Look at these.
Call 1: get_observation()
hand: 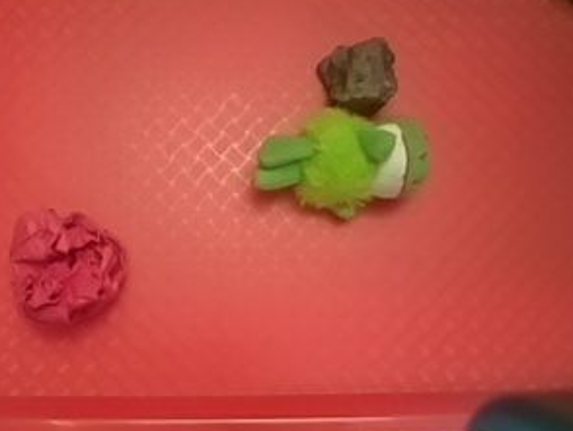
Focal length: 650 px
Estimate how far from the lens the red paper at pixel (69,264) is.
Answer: 260 millimetres
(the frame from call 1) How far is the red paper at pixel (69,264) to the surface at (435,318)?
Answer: 165 millimetres
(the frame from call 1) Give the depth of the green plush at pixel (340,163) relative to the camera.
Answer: 267 millimetres
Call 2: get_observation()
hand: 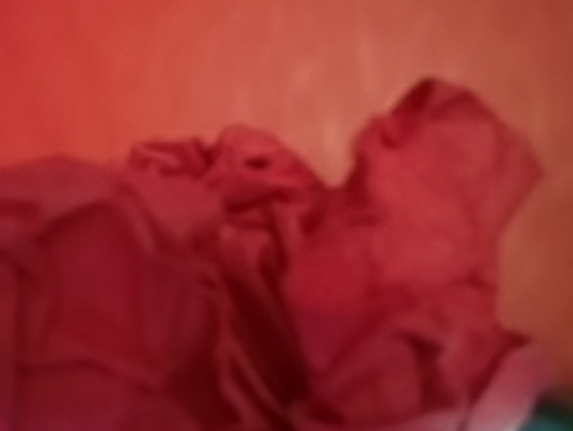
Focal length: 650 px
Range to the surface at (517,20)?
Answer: 88 millimetres
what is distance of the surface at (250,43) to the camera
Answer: 86 millimetres
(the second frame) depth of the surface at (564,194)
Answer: 86 millimetres
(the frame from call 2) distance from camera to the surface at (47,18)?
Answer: 85 millimetres
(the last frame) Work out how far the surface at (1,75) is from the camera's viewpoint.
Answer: 84 millimetres
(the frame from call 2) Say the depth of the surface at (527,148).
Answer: 86 millimetres
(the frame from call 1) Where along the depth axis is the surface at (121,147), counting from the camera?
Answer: 295 millimetres
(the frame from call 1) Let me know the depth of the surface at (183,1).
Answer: 309 millimetres
